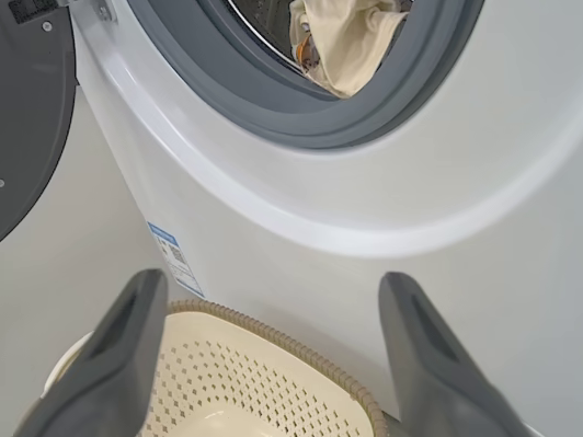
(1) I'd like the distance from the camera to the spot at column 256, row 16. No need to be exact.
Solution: 18 inches
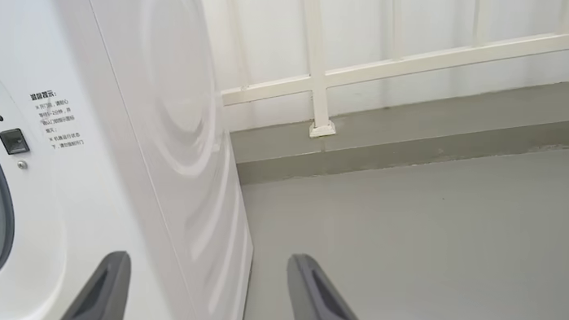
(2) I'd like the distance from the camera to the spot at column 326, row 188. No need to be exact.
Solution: 42 inches
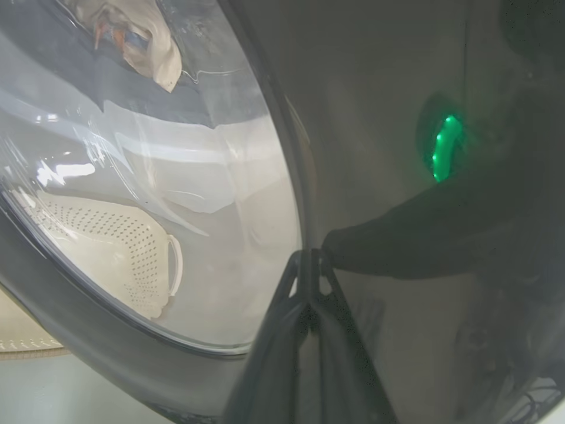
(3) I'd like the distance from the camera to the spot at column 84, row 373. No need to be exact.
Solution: 20 inches
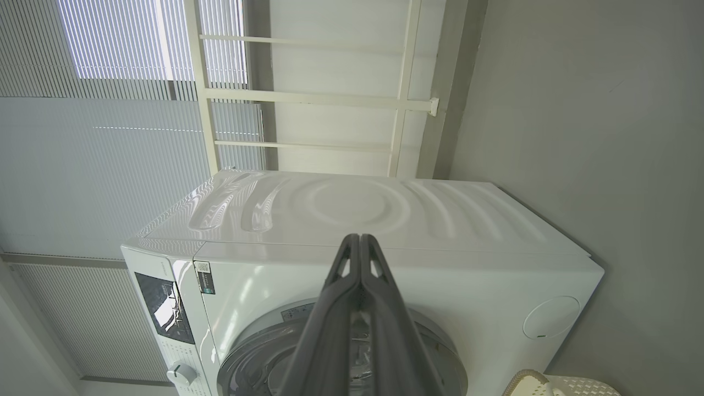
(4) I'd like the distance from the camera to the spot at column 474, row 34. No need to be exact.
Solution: 37 inches
